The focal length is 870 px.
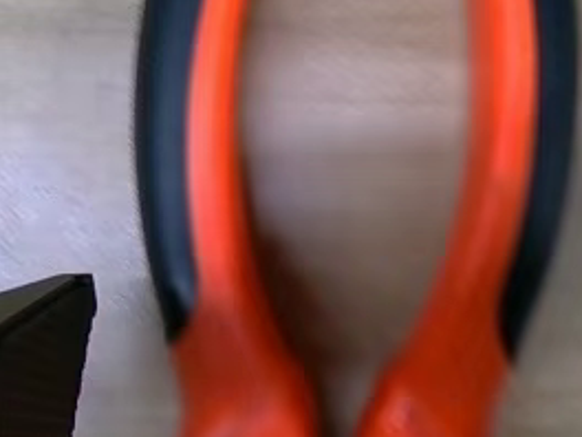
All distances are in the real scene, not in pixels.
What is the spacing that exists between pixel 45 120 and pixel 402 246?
0.053 metres

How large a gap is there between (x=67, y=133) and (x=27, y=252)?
18 mm

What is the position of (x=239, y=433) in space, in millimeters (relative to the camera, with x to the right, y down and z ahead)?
(-6, 26, 103)

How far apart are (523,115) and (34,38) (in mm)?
69

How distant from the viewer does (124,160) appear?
4.78 inches

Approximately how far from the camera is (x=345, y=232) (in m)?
0.119

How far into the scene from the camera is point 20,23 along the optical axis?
0.406 ft

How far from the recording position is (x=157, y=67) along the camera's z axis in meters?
0.105

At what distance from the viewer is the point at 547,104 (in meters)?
0.105

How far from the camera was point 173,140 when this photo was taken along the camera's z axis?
104mm

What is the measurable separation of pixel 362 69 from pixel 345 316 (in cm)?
3.4

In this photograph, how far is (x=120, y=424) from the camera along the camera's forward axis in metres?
0.119

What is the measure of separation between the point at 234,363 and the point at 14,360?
3.2 centimetres

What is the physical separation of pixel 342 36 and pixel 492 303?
0.141ft

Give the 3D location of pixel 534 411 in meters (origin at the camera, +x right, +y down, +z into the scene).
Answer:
(0.033, 0.026, 0.117)

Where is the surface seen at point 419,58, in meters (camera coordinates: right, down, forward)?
(0.018, -0.022, 0.120)

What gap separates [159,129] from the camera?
0.343ft

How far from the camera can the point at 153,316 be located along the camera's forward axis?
0.120 metres
